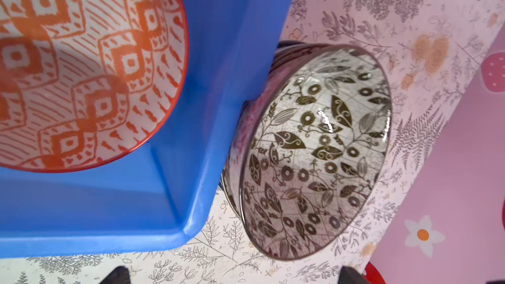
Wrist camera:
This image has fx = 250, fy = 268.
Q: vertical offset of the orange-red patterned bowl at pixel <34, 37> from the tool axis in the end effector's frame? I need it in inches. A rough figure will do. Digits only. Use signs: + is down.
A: -3
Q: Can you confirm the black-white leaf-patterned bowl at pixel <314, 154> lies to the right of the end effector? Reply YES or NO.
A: YES.
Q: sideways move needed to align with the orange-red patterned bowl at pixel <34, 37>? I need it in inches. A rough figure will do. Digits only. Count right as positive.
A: -4
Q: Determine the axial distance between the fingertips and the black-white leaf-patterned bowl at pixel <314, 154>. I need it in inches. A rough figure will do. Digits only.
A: 4
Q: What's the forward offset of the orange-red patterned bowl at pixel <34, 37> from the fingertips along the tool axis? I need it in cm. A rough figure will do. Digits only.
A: 9
